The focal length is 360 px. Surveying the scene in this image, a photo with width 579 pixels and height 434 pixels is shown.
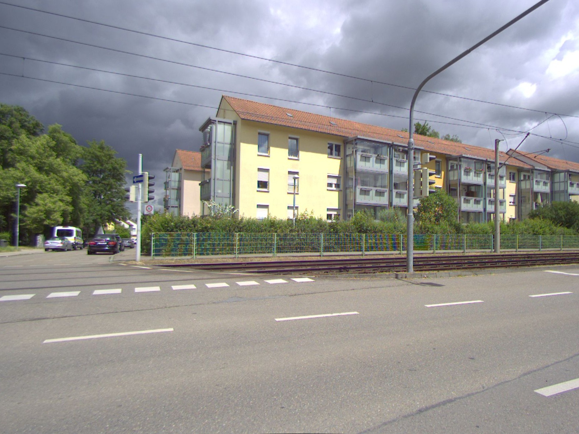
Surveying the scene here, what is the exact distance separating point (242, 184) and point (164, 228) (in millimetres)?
9359

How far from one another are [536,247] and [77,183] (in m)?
52.3

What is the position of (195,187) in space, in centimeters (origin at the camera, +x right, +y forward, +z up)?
(-1417, 5462, 431)

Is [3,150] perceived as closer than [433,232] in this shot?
No

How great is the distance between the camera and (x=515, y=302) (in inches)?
274

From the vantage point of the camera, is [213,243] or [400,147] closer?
[213,243]

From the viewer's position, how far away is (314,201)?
2872cm

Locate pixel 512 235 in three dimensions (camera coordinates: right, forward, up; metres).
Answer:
(15.15, 23.56, -1.22)

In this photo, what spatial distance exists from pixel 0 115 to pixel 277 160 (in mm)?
43898

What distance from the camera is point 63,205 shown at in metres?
45.5

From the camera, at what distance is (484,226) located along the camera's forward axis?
84.1 ft

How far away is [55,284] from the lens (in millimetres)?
8308

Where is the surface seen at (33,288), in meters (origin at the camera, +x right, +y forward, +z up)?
(-5.34, 7.68, -1.43)

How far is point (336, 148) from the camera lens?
31.4 metres

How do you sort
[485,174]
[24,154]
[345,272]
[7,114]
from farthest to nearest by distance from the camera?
[7,114]
[24,154]
[485,174]
[345,272]

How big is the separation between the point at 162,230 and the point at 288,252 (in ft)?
20.2

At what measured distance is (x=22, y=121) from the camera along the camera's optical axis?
170 ft

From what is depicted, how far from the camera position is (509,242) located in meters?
26.7

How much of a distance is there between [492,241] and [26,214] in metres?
49.4

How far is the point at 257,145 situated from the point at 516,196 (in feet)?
108

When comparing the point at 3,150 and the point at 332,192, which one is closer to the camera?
the point at 332,192

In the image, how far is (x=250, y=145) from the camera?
86.6 ft

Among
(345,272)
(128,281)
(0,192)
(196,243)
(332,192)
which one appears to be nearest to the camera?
(128,281)
